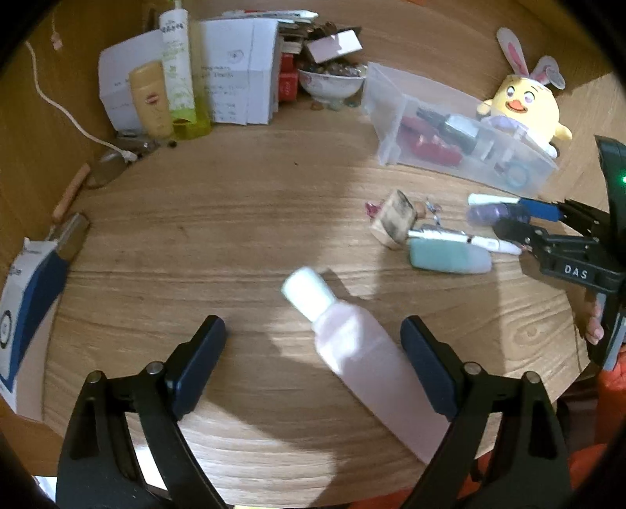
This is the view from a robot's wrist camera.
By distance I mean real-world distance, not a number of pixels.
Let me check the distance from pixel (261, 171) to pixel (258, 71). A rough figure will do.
Approximately 120 millimetres.
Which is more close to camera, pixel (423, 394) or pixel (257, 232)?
Pixel (423, 394).
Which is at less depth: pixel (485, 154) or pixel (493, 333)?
Pixel (493, 333).
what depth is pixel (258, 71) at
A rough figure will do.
Approximately 194 millimetres.
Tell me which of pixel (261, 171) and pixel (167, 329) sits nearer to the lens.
Pixel (167, 329).
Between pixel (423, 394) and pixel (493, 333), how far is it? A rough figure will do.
Approximately 81 millimetres.
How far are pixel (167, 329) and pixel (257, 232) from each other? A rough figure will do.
Approximately 87 millimetres.
